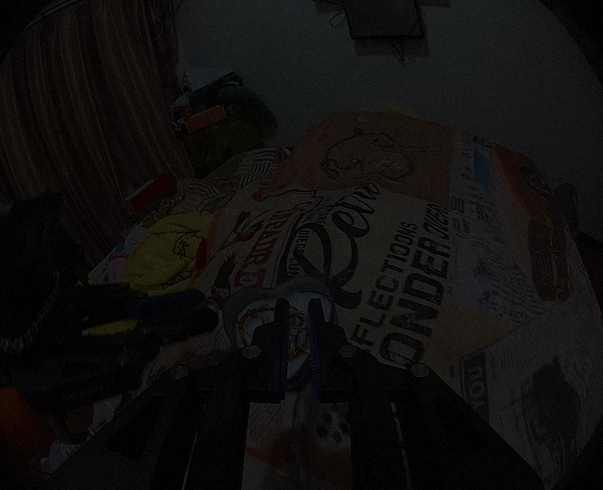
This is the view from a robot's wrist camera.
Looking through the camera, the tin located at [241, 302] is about 21.5 cm away.
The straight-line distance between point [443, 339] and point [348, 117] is 64.8 cm.
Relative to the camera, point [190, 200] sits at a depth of 81.9 cm.
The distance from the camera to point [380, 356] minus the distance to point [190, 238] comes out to -31.7 cm.
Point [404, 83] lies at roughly 92.1 cm from the camera.
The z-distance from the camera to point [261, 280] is 26.3 cm.
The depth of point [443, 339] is 16.4 cm.
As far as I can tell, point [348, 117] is 60.4 cm from the camera.
